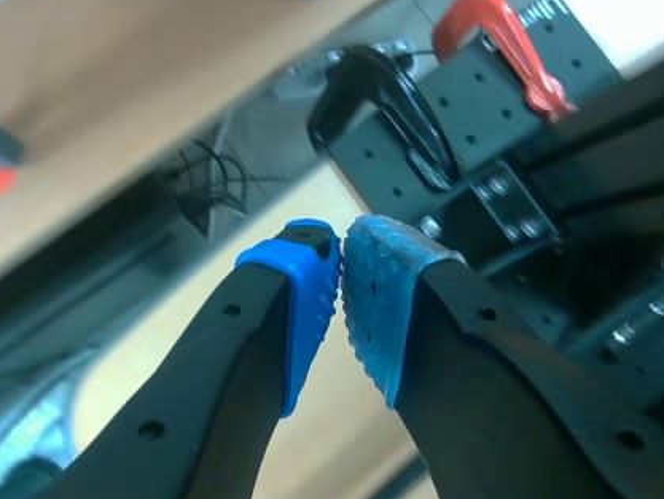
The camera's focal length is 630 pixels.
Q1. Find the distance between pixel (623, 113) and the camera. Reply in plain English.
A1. The depth of pixel (623, 113) is 25.0 centimeters.

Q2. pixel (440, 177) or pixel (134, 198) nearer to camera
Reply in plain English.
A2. Between pixel (440, 177) and pixel (134, 198), the one more in the foreground is pixel (440, 177).

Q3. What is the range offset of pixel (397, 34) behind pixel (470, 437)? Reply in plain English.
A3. Pixel (397, 34) is farther from the camera than pixel (470, 437) by 103.3 centimeters.

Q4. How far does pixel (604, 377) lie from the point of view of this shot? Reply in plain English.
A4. Along the camera's viewing axis, pixel (604, 377) is 41.1 centimeters out.

